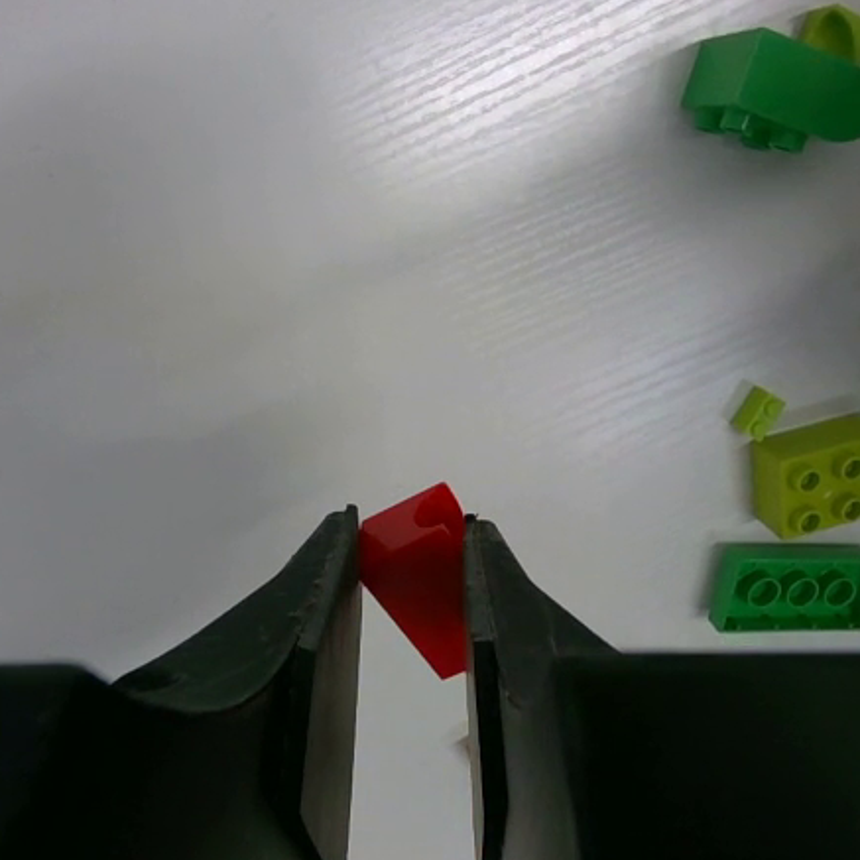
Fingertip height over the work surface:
3.9 inches
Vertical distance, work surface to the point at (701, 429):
0.0 inches
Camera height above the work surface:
9.0 inches
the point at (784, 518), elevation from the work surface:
0.7 inches
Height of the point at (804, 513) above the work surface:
0.9 inches
